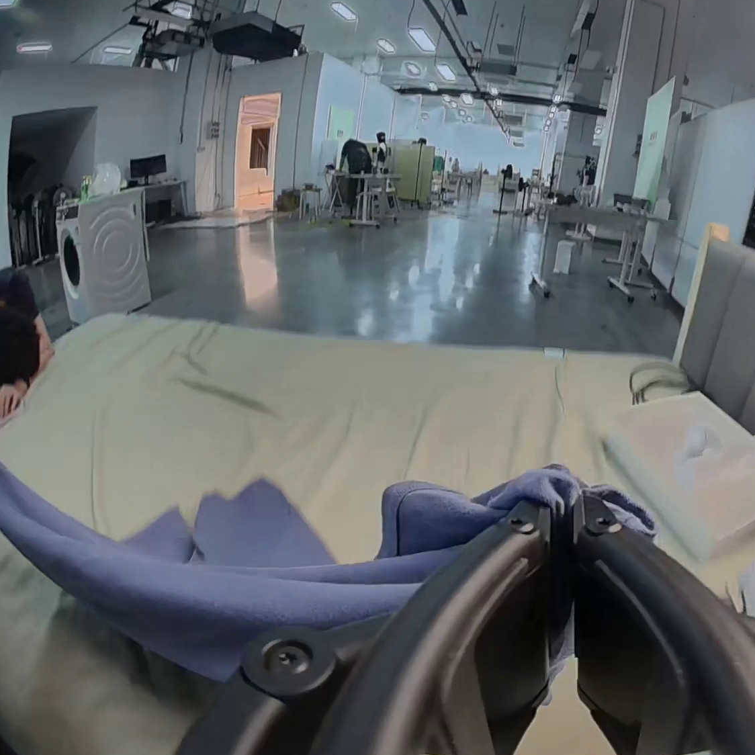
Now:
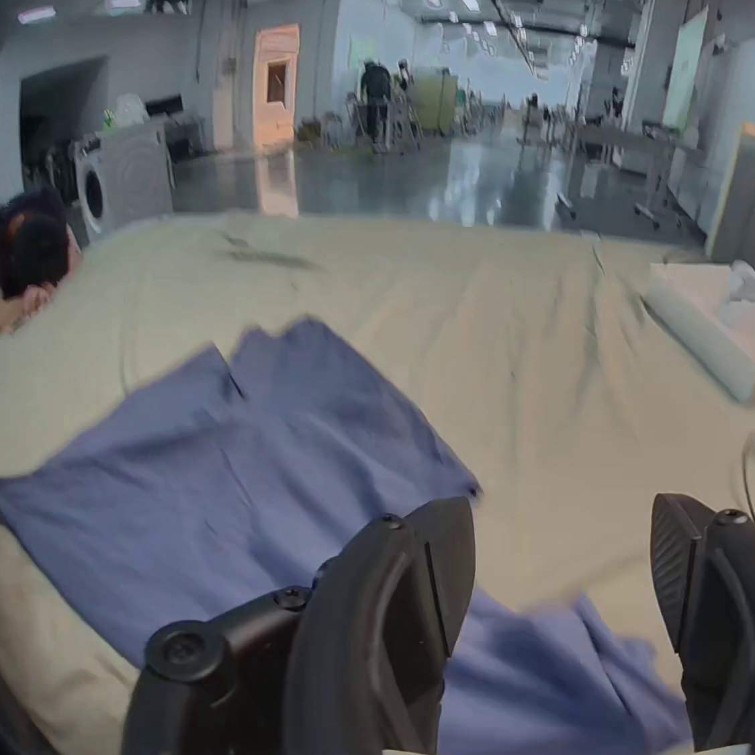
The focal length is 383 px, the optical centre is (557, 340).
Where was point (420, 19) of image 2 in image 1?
[398, 89]
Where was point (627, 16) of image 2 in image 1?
[598, 83]
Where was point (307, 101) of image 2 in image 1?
[287, 170]
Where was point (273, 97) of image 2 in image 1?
[255, 162]
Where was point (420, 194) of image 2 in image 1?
[398, 269]
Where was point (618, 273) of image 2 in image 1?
[579, 406]
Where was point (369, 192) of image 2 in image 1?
[347, 267]
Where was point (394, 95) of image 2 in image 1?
[372, 167]
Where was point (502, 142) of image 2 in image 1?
[478, 212]
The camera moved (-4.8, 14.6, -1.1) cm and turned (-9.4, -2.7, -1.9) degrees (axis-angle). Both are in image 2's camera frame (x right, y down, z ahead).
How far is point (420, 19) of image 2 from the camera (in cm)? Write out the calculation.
In image 1: (398, 89)
Lens distortion: too large to triangulate
Depth by eye ~ 494.9 cm
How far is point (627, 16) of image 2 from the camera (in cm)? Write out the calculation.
In image 1: (598, 83)
Lens distortion: too large to triangulate
Depth by eye ~ 510.4 cm
